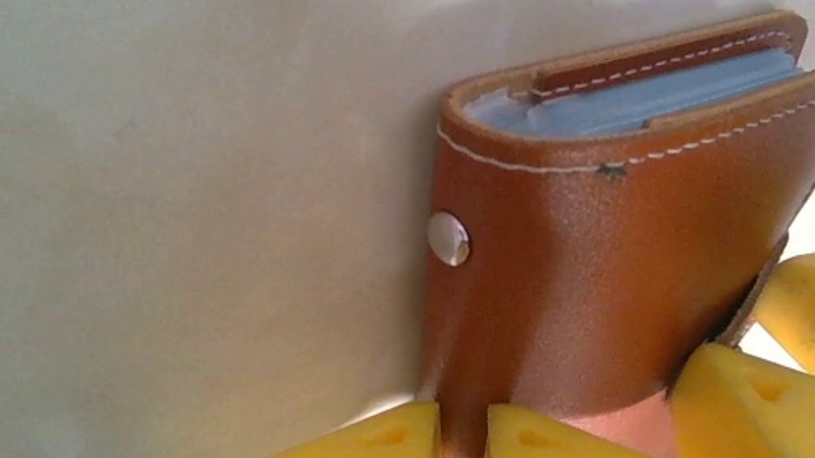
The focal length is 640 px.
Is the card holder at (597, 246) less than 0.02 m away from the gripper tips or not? No.
